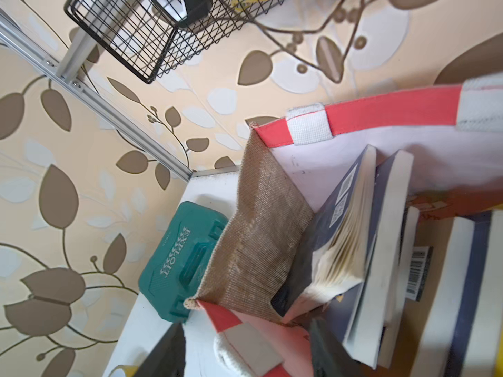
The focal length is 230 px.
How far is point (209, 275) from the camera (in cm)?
20.9
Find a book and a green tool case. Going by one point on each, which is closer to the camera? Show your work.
Book: at (326, 272), depth: about 17.3 cm
Green tool case: at (172, 274), depth: about 54.6 cm
Depths: 17.3 < 54.6
Answer: book
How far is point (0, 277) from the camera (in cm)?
53.2
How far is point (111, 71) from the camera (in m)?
0.550
